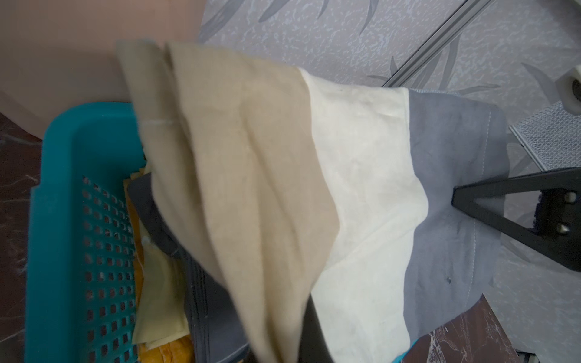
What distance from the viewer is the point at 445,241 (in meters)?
0.181

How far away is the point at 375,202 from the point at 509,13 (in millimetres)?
639

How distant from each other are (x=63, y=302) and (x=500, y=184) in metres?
0.308

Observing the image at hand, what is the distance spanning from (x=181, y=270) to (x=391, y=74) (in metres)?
0.714

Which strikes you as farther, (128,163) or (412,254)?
(128,163)

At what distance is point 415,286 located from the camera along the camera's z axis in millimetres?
169

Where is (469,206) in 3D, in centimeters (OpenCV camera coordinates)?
(15.9, 2.2, 17.9)

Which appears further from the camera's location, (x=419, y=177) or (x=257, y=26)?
(x=257, y=26)

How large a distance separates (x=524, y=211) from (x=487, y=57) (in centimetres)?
34.7

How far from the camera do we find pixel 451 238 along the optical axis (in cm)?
18.3

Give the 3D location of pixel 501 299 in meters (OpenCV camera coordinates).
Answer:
(0.538, 0.284, 0.514)

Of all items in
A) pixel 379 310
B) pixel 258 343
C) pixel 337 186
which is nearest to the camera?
pixel 258 343

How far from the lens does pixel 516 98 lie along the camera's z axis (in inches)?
17.85

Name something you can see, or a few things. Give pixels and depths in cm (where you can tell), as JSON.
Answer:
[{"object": "basket", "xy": [59, 204], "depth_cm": 12.0}, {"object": "pillowcase", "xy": [313, 188]}]

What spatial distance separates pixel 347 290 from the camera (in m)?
0.120

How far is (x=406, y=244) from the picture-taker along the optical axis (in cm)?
15.9

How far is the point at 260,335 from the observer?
64mm

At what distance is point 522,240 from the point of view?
0.161m
